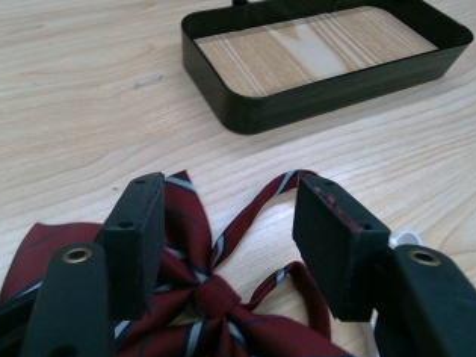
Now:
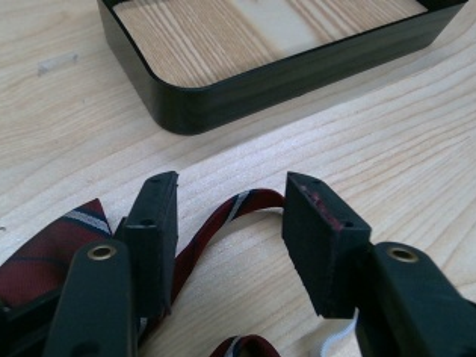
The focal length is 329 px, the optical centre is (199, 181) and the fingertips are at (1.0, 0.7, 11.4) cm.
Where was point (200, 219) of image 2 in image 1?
[253, 194]
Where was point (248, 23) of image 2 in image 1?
[292, 56]
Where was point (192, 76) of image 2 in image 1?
[251, 91]
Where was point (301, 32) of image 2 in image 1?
[334, 63]
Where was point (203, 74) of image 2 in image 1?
[258, 91]
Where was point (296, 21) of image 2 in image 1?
[330, 55]
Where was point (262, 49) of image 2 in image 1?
[302, 74]
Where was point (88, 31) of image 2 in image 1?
[169, 58]
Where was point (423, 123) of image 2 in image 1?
[434, 135]
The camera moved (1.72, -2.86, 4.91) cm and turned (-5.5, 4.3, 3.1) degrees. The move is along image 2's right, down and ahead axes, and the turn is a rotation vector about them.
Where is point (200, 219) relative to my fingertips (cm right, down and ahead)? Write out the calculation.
In image 1: (253, 194)
Lens distortion: small
With the camera's turn undone = (253, 194) rotated by (5.5, -4.3, -3.1) degrees = (228, 160)
Parallax in y = 160 - 219 = -59 px
Pixels from centre = 160 - 181 = -21 px
Depth = (focal length * move down - pixels from centre * move ahead) / parallax = (329 * (-2.86) - (-21) * 4.91) / (-59) = (-940.94 - (-103.11)) / (-59) = -837.83 / (-59) = 14.2 cm
Right of the camera = (x - centre x) * depth / focal length = (200 - 199) * 14.2 / 329 = 0.0 cm
Down from the camera = (y - centre y) * depth / focal length = (219 - 181) * 14.2 / 329 = 1.6 cm
From the fingertips = (right, down, depth) - fingertips = (0.0, 1.6, 14.2) - (1.0, 0.7, 11.4) = (-1.0, 0.9, 2.8) cm
Would closing now pinch that exact spot? no
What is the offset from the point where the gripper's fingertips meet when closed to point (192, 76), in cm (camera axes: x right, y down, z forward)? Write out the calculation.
In image 1: (251, 91)
Lens distortion: small
With the camera's turn undone = (251, 91) rotated by (5.5, -4.3, -3.1) degrees = (221, 55)
Parallax in x = 221 - 192 = 29 px
Pixels from centre = 221 - 199 = 22 px
Depth = (focal length * move right - pixels from centre * move ahead) / parallax = (329 * 1.72 - 22 * 4.91) / 29 = (565.88 - 108.02) / 29 = 457.86 / 29 = 15.8 cm
Right of the camera = (x - centre x) * depth / focal length = (192 - 199) * 15.8 / 329 = -0.3 cm
Down from the camera = (y - centre y) * depth / focal length = (76 - 181) * 15.8 / 329 = -5.0 cm
From the fingertips = (right, down, depth) - fingertips = (-0.3, -5.0, 15.8) - (1.0, 0.7, 11.4) = (-1.3, -5.7, 4.4) cm
Would closing now pinch that exact spot? no
